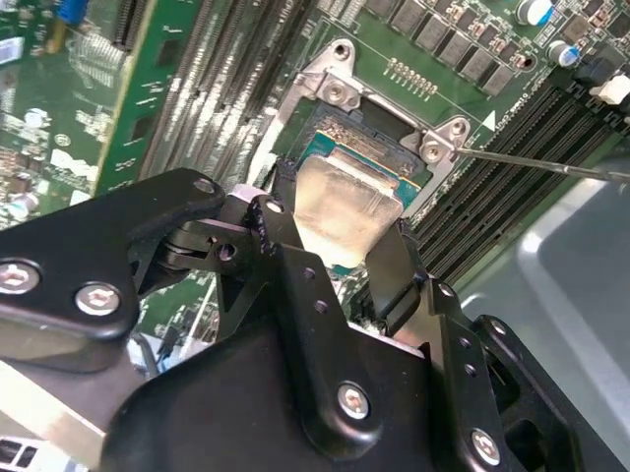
What is the true 3D distance from the thin rod at (542, 165) to the cpu at (345, 206) (cm)? Digits only.
6.5
What is the true 3D distance from the spot at (492, 312) to the spot at (615, 209) (cm)? Digits only.
6.7
What is the true 3D distance from the spot at (318, 411) to the spot at (546, 114) (cm)? Digits only.
15.0
What is the true 3D distance from the spot at (578, 296) to the spot at (337, 180) (cm)? Digits only.
10.7
Is the cpu at (345, 206) farther from the camera than the thin rod at (542, 165), or is it the other way around?
cpu
Need the closer of the spot at (578, 296) and the spot at (185, 296) to the camera.
spot at (578, 296)
What's the camera's distance to the spot at (318, 411) (cm)? Digits only.
5.8
